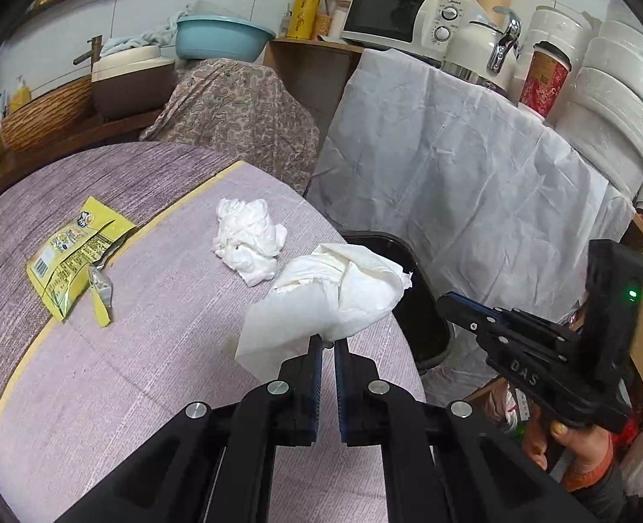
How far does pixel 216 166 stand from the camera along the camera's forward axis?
329 mm

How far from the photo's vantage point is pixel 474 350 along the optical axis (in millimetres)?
479

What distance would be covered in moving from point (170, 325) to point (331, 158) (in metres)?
0.678

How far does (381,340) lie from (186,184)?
28.2cm

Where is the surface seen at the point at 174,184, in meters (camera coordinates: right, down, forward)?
(-0.183, -0.097, 0.285)

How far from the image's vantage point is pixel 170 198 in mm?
265

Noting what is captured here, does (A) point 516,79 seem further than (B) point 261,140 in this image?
No

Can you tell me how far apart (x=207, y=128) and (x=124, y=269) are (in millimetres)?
599

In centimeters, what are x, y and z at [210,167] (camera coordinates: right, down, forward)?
(-15.1, -12.9, 32.3)

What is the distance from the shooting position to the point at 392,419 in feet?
0.197

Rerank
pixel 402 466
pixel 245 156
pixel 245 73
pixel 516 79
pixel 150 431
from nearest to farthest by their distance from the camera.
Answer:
pixel 402 466, pixel 150 431, pixel 516 79, pixel 245 73, pixel 245 156

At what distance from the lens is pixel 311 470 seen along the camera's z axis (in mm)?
123

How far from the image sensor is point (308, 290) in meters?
0.125

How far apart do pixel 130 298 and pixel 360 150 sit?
0.612m

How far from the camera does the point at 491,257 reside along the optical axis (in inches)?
16.74

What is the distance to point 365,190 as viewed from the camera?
2.173 feet

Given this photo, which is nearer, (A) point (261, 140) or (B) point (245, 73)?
(B) point (245, 73)

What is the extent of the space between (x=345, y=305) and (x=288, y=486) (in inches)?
4.58

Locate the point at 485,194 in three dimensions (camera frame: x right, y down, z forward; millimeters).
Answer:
(308, -130, 421)

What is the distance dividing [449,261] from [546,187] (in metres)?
0.259

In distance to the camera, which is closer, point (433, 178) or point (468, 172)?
point (468, 172)

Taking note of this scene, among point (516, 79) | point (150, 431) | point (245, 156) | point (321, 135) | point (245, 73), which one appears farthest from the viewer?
point (321, 135)

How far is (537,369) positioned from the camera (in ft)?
0.306
